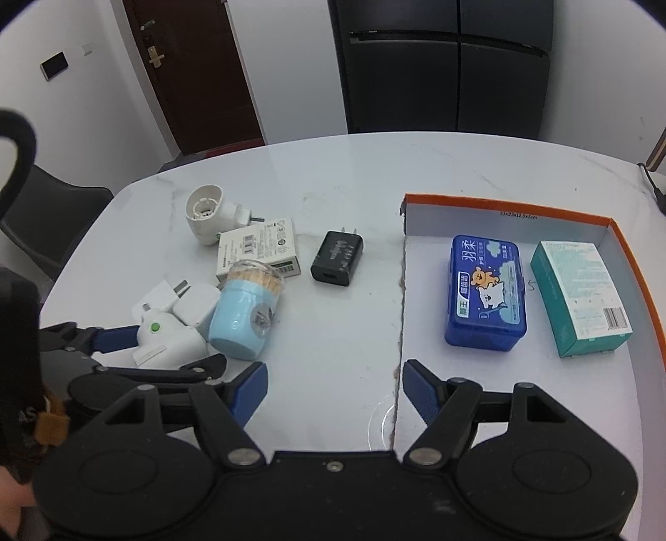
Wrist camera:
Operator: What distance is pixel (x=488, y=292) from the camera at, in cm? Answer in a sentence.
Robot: Along the camera's viewing axis, pixel (x=488, y=292) is 20.6 centimeters out.
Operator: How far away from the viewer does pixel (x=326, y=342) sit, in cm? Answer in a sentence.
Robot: Pixel (x=326, y=342) appears at a camera distance of 24.1 centimeters.
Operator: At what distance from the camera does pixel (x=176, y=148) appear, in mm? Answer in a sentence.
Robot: The camera sees pixel (x=176, y=148) at a depth of 1999 millimeters.
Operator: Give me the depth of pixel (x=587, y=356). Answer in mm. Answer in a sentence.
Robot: Pixel (x=587, y=356) lies at roughly 191 millimeters from the camera.
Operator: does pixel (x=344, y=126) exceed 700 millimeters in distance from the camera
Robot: Yes.
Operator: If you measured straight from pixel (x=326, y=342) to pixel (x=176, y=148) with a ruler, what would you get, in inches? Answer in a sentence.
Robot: Pixel (x=176, y=148) lies at a distance from pixel (x=326, y=342) of about 96.1 inches.
